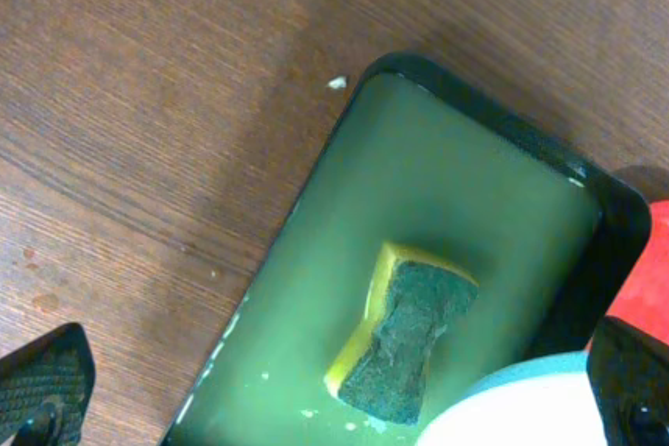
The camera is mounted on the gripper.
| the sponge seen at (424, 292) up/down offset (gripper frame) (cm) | 11.2 down |
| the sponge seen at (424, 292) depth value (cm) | 27.9 |
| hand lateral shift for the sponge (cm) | 4.5 right |
